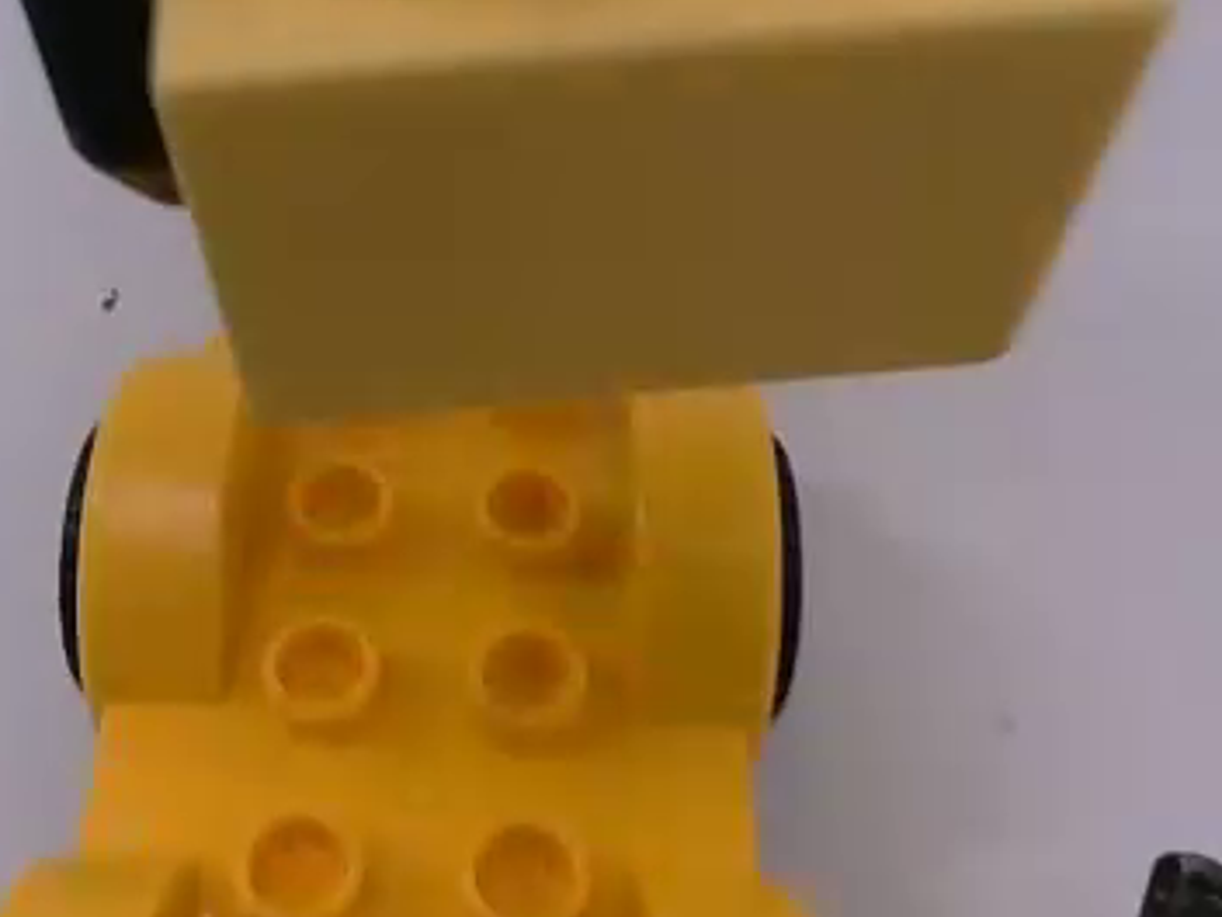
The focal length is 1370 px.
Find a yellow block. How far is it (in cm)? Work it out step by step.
Location: (650, 12)
Endpoints: (157, 7), (1167, 0)
Span in pixels = sqrt((1167 - 157)^2 + (7 - 0)^2) = 1010 px
Actual span ≈ 3.4 cm
Distance = focal length * actual span / span in pixels = 1370 * 3.4 / 1010 = 4.6 cm
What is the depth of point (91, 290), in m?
0.166
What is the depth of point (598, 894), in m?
0.085
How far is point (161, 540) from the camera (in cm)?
9.5
